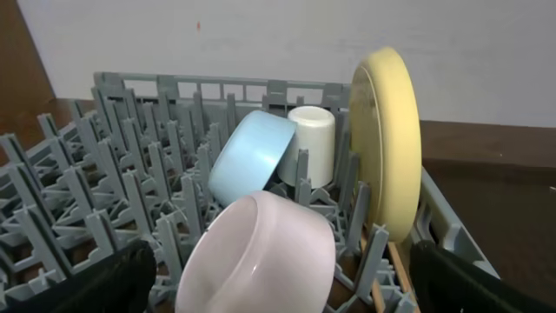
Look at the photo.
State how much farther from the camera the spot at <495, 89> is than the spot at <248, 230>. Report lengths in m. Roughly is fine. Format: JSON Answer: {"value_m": 0.40}
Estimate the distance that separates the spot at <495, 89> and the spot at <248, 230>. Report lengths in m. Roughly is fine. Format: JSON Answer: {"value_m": 0.63}
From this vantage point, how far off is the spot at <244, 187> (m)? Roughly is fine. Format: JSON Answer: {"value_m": 0.25}
